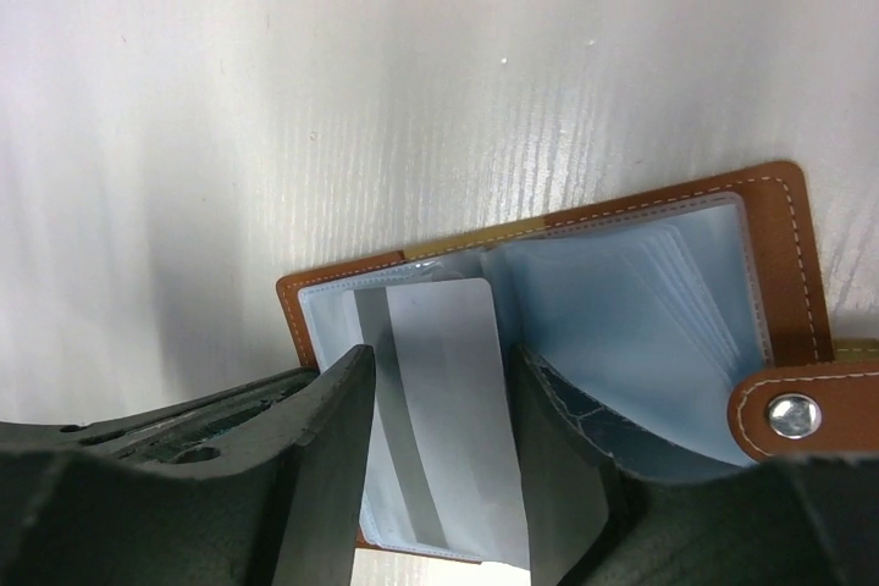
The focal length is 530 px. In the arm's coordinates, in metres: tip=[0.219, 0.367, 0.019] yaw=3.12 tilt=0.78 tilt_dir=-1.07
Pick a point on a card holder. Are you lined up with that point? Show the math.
Card holder: pixel (755, 324)
Going straight down, the gripper lands at: (443, 351)
Gap right in the picture ≈ 0.077 m
Gap up in the picture ≈ 0.016 m
Picture right, in the arm's axes = (cos(yaw), sin(yaw)) = (cos(3.12), sin(3.12)) = (-1.000, 0.022)
Picture up, in the arm's axes = (-sin(yaw), cos(yaw)) = (-0.022, -1.000)
Move = gap right × picture right + gap up × picture up = 0.077 × (-1.000, 0.022) + 0.016 × (-0.022, -1.000) = (-0.077, -0.014) m
New position = tip + move = (0.219, 0.367) + (-0.077, -0.014) = (0.142, 0.353) m
Distance to move = √((-0.077)² + (-0.014)²) = 0.078 m
Lined up (within 0.02 m)? 0.078 ≥ 0.02, so no
